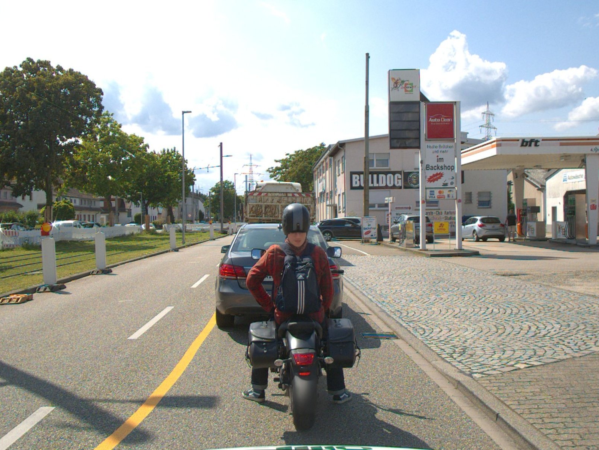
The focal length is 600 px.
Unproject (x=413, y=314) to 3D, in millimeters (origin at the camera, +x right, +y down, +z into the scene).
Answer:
(1829, 1376, 9754)

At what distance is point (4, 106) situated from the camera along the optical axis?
125 feet

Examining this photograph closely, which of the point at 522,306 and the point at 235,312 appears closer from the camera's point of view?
the point at 235,312

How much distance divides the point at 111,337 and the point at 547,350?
5453 millimetres

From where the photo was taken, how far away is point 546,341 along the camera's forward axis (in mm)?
7390

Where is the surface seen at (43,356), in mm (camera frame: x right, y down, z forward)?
(-2959, 1450, 6962)

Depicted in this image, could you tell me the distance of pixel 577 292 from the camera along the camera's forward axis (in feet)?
38.0

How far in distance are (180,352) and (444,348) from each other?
3.15 m

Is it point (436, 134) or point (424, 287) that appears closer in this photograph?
point (424, 287)

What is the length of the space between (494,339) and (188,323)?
4.39m

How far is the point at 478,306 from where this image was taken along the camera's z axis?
33.8 ft

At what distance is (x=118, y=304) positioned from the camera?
11.4m

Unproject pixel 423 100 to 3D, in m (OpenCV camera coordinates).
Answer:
(5.29, -5.04, 25.72)

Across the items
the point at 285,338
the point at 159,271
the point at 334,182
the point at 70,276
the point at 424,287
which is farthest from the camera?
the point at 334,182

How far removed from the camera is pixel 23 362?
6.72 meters

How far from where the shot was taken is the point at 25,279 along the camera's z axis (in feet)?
53.0

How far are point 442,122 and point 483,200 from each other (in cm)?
3681

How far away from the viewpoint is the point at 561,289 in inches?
476

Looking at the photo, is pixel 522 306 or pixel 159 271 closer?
pixel 522 306

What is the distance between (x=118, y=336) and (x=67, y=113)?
37209 millimetres

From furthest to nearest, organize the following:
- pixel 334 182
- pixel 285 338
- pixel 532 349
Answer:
pixel 334 182 → pixel 532 349 → pixel 285 338

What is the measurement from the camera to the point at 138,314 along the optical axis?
32.8 feet

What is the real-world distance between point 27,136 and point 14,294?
2797 cm
